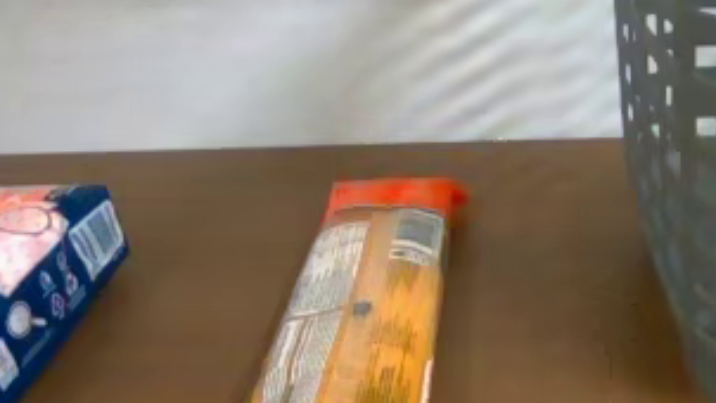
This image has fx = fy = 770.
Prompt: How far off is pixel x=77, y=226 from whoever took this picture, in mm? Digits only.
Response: 450

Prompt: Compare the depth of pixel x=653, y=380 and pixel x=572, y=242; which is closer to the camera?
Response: pixel x=653, y=380

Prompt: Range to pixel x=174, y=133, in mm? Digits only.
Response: 674

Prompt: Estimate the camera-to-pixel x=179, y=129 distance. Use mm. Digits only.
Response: 671

